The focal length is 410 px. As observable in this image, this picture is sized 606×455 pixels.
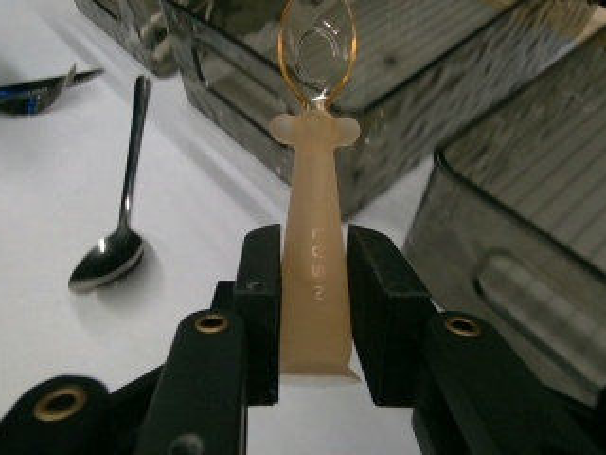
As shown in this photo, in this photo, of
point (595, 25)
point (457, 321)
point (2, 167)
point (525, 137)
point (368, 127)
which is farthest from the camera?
point (595, 25)

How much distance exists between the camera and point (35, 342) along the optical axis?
0.189m

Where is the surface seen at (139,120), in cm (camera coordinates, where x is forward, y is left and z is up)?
(27.2, 11.2, 7.3)

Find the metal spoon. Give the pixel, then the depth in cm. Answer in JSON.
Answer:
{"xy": [124, 228], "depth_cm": 22.2}

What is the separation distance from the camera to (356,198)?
21.3 cm

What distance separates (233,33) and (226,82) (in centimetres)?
7.8

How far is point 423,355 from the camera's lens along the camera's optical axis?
0.070 meters

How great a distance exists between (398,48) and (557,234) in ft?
0.570

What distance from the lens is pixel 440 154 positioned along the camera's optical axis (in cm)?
14.4

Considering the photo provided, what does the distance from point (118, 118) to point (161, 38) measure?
6.2cm

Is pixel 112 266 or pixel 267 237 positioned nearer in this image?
pixel 267 237

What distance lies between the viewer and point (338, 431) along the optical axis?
0.167 meters

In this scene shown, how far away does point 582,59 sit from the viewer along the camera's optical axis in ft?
0.638

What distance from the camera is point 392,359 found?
7.4cm

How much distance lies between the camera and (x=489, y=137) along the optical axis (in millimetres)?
173

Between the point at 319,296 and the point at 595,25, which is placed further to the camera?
the point at 595,25

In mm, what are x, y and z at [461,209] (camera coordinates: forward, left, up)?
(146, -54, 6)

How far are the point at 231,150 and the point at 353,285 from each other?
0.185 metres

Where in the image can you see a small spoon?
(311, 179)
